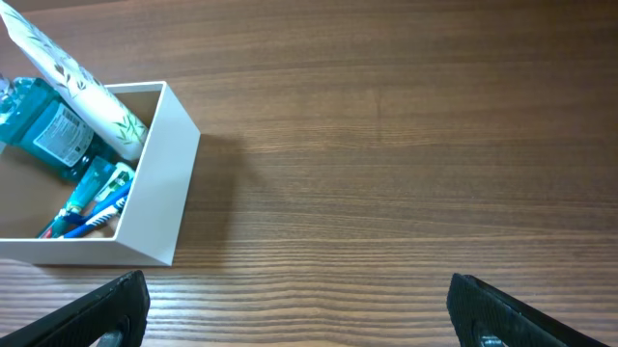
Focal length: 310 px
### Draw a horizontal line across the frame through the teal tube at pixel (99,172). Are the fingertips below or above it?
In the frame, the fingertips are below the teal tube at pixel (99,172).

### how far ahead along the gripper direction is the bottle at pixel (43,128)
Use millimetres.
Looks like 254 mm.

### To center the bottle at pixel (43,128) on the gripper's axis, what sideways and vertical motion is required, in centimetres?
To center the bottle at pixel (43,128) on the tool axis, the gripper moves 28.8 cm to the left and 2.6 cm down.

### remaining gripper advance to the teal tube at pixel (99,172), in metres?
0.259 m in the pointing direction.

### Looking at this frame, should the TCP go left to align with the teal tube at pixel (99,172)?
Yes.

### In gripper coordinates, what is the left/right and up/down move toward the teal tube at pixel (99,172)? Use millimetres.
The alignment correction needed for the teal tube at pixel (99,172) in gripper coordinates is 244 mm to the left and 80 mm down.

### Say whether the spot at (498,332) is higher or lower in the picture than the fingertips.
The spot at (498,332) is lower in the picture.

